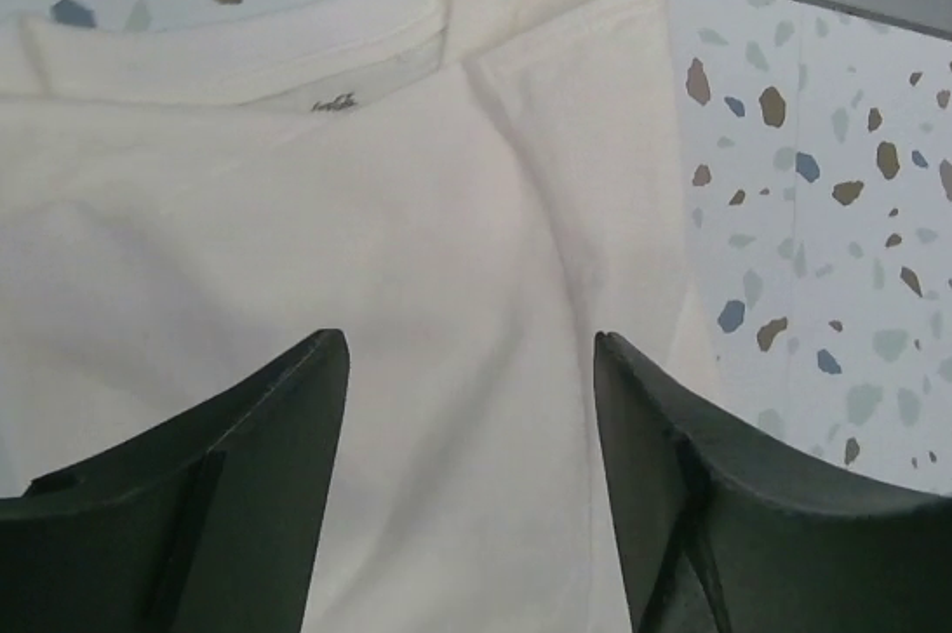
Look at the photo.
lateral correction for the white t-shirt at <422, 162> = Left 0.023 metres.
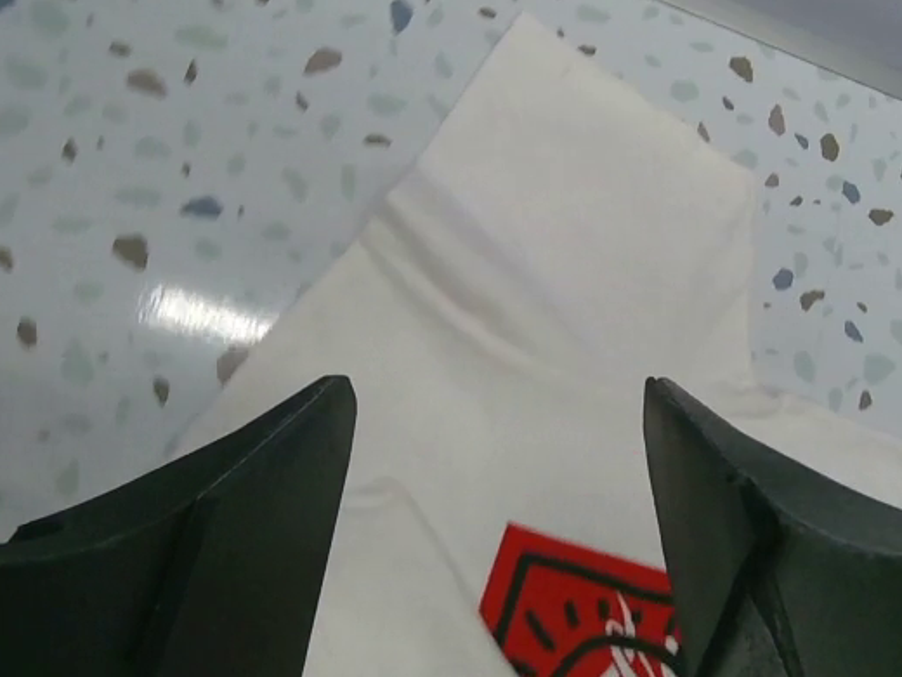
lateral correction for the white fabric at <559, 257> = Right 0.024 metres.
